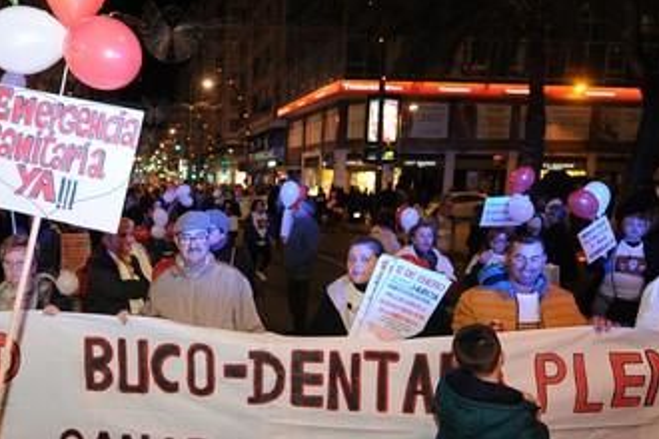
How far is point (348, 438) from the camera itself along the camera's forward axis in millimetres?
4014

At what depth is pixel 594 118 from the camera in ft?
132

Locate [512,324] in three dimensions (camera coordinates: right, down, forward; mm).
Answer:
(1166, 716, 4734)

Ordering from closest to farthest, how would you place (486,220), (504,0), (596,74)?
(486,220), (504,0), (596,74)

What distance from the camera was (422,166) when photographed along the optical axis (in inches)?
1496

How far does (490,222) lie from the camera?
28.5 feet

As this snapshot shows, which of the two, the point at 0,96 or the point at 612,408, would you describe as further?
the point at 612,408

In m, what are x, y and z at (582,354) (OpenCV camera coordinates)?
(1.44, 0.82, 4.29)

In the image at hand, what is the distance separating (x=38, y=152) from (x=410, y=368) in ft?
8.11

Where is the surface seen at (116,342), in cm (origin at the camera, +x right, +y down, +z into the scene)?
(-130, 75, 382)

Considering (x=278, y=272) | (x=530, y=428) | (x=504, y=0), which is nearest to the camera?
(x=530, y=428)

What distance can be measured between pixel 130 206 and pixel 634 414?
11555 mm

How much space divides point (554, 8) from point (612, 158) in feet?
84.4

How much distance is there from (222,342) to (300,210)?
18.6 feet

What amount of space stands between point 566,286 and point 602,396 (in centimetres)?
830

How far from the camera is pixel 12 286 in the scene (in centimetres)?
440

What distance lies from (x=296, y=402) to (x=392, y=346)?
66 cm

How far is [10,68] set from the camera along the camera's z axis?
3.73 metres

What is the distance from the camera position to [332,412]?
158 inches

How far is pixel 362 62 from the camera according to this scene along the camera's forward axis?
1403 inches

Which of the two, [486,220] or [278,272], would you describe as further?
[278,272]

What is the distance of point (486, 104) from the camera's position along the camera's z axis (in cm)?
3804

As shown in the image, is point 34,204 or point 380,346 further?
point 380,346
